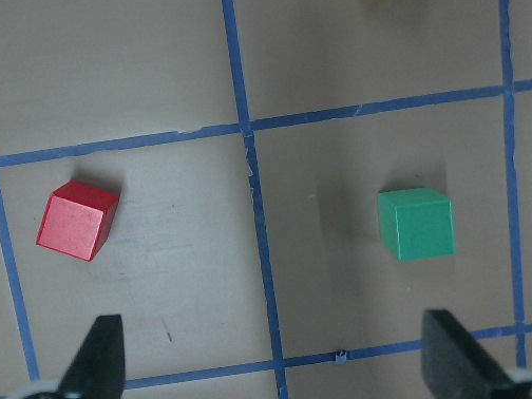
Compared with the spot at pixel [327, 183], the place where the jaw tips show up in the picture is lower.
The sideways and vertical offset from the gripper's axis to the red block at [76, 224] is 144 mm left and 35 mm down.
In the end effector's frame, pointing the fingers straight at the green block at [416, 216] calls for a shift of 142 mm right and 30 mm down.
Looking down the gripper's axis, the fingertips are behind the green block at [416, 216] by 252 mm.
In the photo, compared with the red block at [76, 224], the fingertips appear lower.
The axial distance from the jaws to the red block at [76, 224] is 247 mm.
